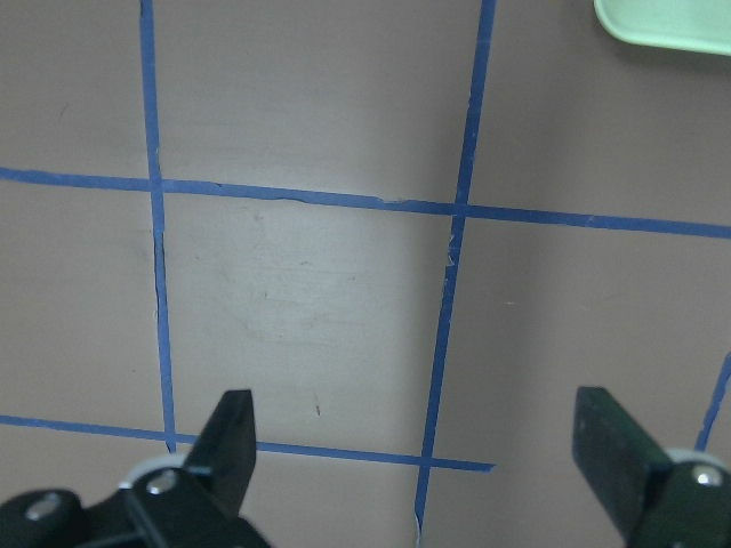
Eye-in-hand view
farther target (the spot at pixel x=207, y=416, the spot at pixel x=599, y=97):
the spot at pixel x=207, y=416
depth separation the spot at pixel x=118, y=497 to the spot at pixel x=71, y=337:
361 mm
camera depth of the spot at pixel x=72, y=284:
448 mm
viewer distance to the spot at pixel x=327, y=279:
434 mm
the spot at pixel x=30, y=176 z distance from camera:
419 mm
